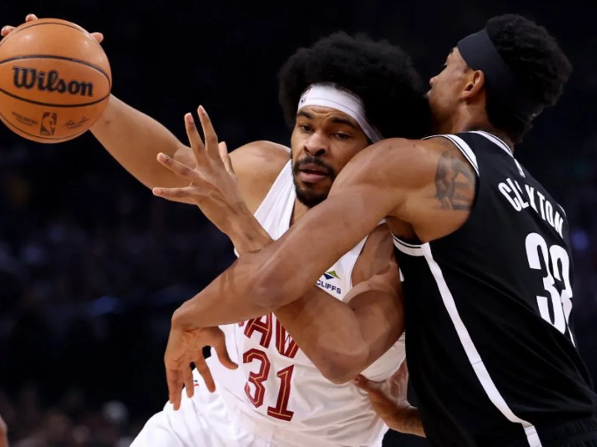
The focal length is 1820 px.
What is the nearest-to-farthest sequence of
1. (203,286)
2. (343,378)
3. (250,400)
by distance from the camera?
(343,378) → (250,400) → (203,286)

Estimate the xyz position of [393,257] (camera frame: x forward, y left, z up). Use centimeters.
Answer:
(628, -33, -12)

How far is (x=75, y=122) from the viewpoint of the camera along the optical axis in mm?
6617

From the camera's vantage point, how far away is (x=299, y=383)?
6.82 m

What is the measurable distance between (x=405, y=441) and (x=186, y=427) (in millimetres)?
5391

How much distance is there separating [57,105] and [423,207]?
162cm

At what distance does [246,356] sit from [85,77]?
1246 mm

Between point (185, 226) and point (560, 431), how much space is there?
10.9 m

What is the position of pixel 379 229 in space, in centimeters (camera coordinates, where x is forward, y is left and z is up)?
(652, -29, -2)

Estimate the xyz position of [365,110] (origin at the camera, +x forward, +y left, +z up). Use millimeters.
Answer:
(6833, -252, 425)

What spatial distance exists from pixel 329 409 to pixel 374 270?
2.65ft

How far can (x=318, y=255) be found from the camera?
17.3 feet

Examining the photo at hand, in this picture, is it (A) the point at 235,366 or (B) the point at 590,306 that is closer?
(A) the point at 235,366

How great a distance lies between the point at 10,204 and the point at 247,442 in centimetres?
853

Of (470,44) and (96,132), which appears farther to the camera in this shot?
(96,132)

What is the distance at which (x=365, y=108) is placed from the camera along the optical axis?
6.83 metres

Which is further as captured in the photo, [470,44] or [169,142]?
[169,142]

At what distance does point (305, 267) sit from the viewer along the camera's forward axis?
17.3 feet

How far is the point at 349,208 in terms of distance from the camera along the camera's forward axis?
536cm

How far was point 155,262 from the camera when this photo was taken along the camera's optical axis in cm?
1549

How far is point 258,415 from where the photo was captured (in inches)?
274

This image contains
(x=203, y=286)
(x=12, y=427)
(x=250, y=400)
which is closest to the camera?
(x=250, y=400)

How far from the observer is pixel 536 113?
21.6ft
